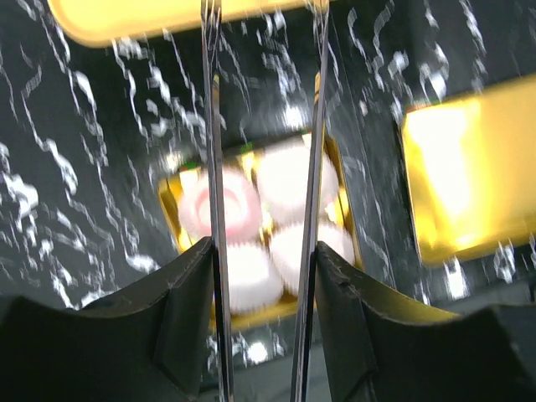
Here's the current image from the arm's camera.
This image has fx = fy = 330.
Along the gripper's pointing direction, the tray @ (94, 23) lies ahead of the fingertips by 23.2 centimetres.
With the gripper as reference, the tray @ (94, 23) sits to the left.
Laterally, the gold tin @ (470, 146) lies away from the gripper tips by 21.9 centimetres right.
